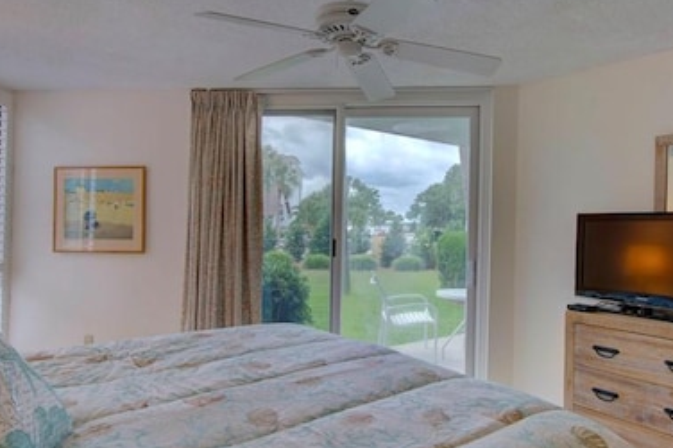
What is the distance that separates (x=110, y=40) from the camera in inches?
122

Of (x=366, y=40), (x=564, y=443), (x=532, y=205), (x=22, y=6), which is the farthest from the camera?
(x=532, y=205)

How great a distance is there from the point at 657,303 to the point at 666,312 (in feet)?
0.28

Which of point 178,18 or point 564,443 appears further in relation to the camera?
point 178,18

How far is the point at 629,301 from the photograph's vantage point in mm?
2927

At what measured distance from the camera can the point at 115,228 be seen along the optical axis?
440 cm

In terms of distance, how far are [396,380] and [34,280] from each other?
12.2 ft

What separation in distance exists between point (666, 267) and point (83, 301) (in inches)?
160

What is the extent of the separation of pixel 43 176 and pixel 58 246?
0.56 meters

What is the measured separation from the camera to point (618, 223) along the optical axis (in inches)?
118

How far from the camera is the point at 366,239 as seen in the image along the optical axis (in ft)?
13.6

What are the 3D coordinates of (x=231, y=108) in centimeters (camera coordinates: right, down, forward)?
(-77, -86, 413)

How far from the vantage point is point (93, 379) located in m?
1.83

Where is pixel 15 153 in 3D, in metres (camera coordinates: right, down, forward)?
(-2.51, -0.57, 4.50)

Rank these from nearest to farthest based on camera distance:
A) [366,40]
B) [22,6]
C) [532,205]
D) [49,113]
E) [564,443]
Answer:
[564,443]
[366,40]
[22,6]
[532,205]
[49,113]

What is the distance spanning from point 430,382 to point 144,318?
10.2 feet

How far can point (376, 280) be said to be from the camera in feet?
13.7

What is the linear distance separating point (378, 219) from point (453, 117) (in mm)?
939

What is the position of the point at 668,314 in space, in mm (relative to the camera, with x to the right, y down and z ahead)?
(1731, 468, 2795)

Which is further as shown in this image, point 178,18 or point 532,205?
point 532,205

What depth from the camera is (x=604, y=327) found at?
2.87 meters

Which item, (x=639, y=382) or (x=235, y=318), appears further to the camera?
(x=235, y=318)

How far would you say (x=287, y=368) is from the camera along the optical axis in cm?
194
